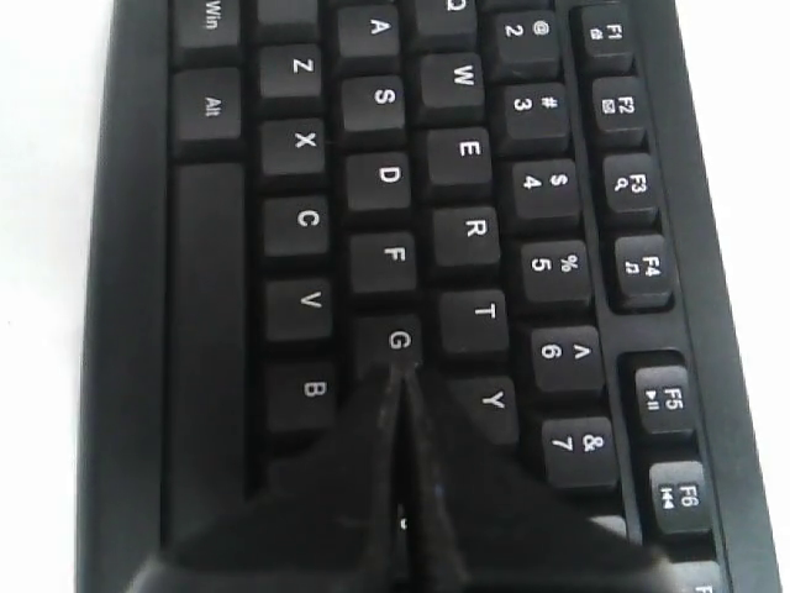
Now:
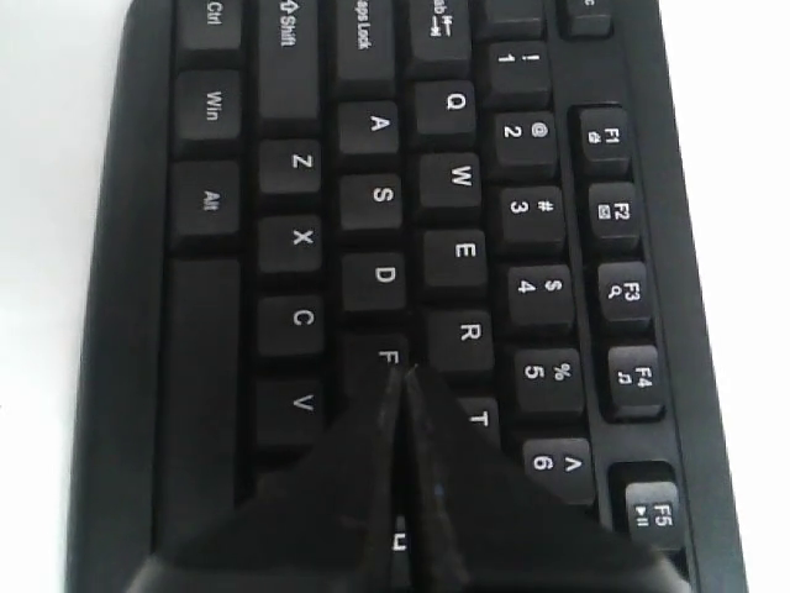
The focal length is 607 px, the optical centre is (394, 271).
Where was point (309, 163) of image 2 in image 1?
[310, 68]
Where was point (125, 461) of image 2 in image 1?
[134, 362]
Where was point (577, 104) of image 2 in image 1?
[578, 4]
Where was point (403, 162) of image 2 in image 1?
[404, 66]
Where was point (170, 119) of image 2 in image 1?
[170, 30]
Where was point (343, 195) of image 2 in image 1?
[345, 98]
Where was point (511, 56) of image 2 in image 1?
out of view
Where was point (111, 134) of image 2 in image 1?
[111, 48]
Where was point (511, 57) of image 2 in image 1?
out of view
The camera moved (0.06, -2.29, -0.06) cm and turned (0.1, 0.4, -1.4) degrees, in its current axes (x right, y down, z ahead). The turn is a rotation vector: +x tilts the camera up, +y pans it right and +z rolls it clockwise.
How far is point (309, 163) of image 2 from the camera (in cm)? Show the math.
Same point in image 1: (310, 68)
Lens distortion: small
With the camera's turn undone = (310, 68) rotated by (-0.1, -0.4, 1.4) degrees = (311, 67)
Shift in y = 67 - 163 = -96 px
Pixels from centre = 67 - 271 = -204 px
Depth = (focal length * move down - pixels from centre * move ahead) / shift = (607 * (-2.29) - (-204) * (-0.06)) / (-96) = (-1390.03 - 12.24) / (-96) = -1402.27 / (-96) = 14.6 cm
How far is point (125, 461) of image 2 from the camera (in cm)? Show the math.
Same point in image 1: (134, 362)
Lens distortion: small
With the camera's turn undone = (134, 362) rotated by (-0.1, -0.4, 1.4) degrees = (127, 357)
Shift in y = 357 - 461 = -104 px
Pixels from centre = 357 - 271 = 86 px
Depth = (focal length * move down - pixels from centre * move ahead) / shift = (607 * (-2.29) - 86 * (-0.06)) / (-104) = (-1390.03 - (-5.16)) / (-104) = -1384.87 / (-104) = 13.3 cm
